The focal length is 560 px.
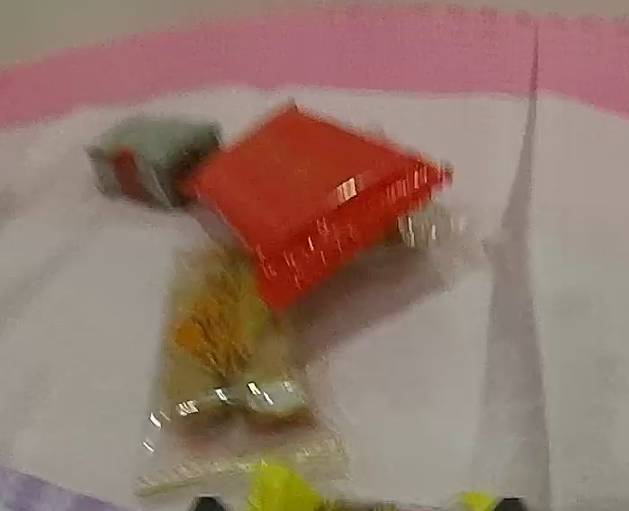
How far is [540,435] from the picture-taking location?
5.12 inches

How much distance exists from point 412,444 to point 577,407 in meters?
0.05

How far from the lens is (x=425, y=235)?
7.77 inches

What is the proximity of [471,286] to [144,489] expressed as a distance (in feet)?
0.39

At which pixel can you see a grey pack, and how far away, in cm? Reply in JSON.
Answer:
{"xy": [149, 158], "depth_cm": 22.7}

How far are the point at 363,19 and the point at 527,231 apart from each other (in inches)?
10.62

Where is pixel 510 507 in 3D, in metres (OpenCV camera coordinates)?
(0.039, 0.049, 0.097)

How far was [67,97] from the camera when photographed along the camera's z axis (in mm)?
394

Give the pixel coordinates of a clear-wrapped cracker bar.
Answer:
(226, 334)

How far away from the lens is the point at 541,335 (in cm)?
15.4

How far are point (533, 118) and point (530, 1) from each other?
0.18 m

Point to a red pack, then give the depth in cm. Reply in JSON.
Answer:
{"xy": [316, 199], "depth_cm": 16.2}

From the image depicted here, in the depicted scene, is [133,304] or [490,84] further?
[490,84]

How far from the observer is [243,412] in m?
0.14

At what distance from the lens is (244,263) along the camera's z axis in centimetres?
17.5

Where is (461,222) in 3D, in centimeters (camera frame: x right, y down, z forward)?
(5.4, -1.3, 20.1)

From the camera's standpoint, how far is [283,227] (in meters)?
0.16

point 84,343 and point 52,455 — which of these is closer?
point 52,455

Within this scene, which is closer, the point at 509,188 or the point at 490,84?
the point at 509,188

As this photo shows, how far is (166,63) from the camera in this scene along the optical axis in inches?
15.53
